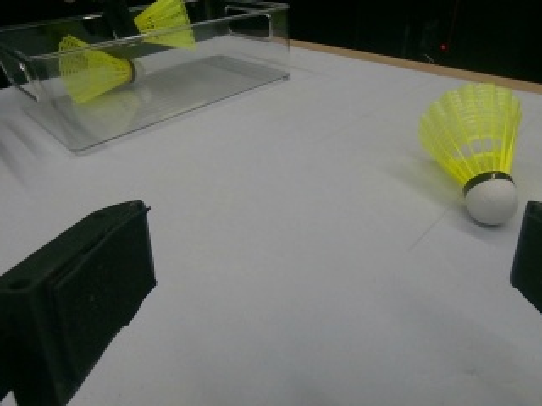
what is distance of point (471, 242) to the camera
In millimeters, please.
193

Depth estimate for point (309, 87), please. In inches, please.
16.1

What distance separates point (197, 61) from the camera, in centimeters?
34.4

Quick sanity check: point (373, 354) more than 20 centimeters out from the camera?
No.

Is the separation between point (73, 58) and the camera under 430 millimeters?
Yes.

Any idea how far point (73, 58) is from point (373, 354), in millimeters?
277

